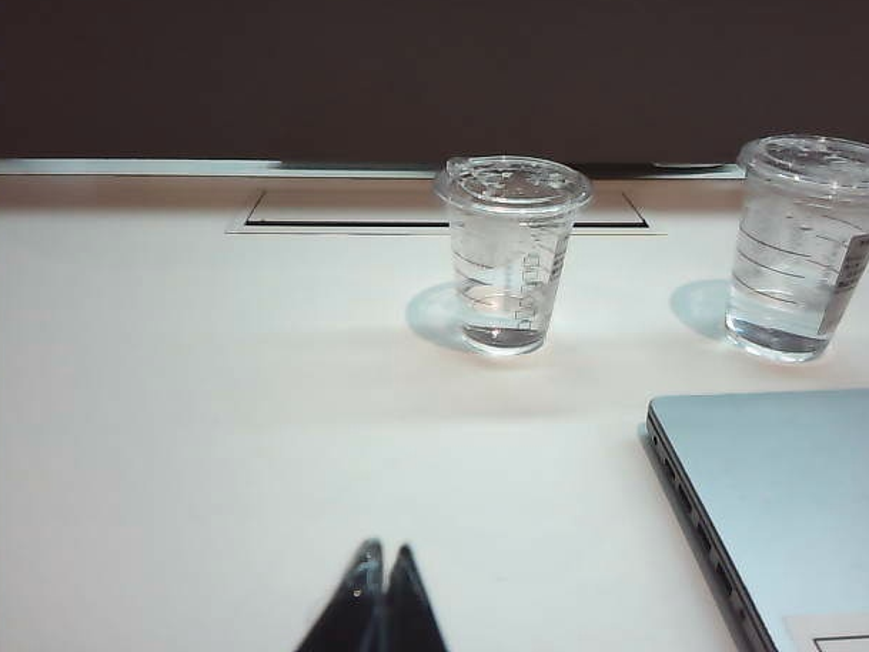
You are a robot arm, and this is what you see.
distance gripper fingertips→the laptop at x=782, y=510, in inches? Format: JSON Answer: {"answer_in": 9.6}
